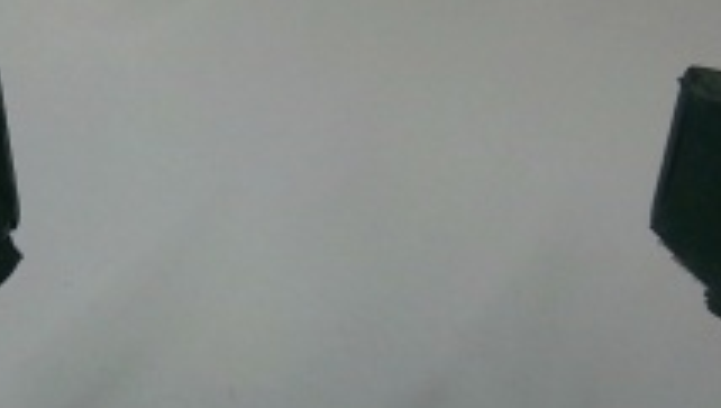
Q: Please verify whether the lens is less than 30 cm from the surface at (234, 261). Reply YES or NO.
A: YES.
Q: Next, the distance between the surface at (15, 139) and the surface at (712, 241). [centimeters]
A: 18.5 cm.
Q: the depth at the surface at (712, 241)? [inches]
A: 3.6 in.
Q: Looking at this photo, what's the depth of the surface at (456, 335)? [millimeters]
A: 157 mm.
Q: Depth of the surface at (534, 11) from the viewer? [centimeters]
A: 23.0 cm.
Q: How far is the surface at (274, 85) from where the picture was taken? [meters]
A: 0.214 m.
